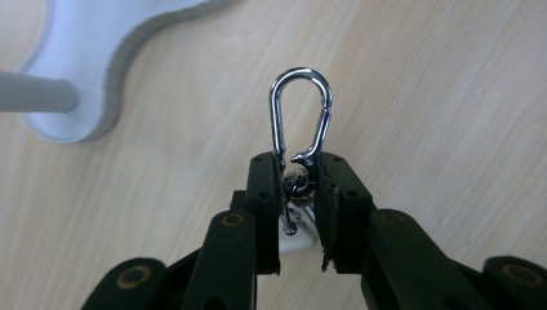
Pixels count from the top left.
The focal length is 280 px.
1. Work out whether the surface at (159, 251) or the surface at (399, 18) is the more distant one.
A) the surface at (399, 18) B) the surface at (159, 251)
B) the surface at (159, 251)
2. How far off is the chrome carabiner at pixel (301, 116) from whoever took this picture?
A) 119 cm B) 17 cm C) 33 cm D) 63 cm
B) 17 cm
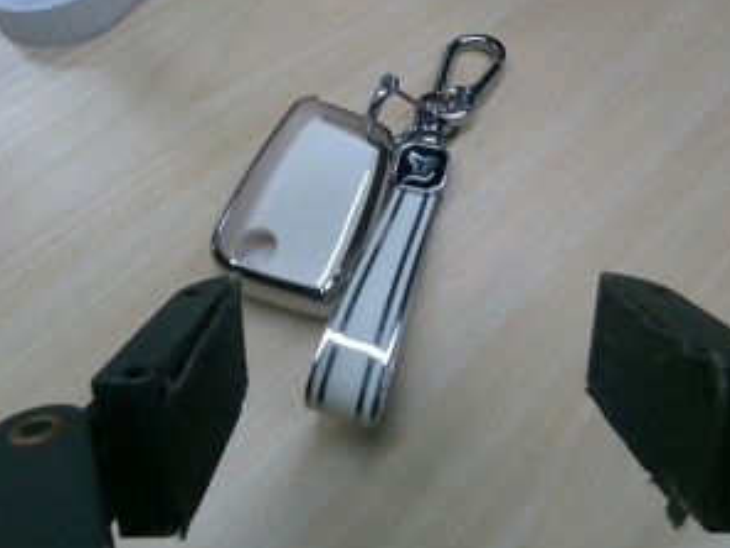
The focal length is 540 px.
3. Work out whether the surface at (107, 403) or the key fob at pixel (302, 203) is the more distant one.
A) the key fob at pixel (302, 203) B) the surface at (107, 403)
A) the key fob at pixel (302, 203)
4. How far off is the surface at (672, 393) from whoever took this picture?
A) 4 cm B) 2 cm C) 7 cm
C) 7 cm
